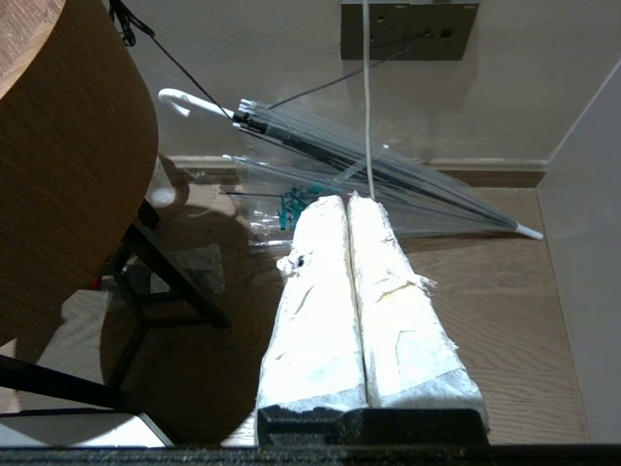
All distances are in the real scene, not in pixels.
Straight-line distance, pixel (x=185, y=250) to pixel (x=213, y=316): 196 millimeters.
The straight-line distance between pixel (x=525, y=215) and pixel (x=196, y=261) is 653 millimeters.
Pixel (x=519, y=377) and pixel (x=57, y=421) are 678 millimeters apart.
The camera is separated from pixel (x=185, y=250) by 827 millimeters.
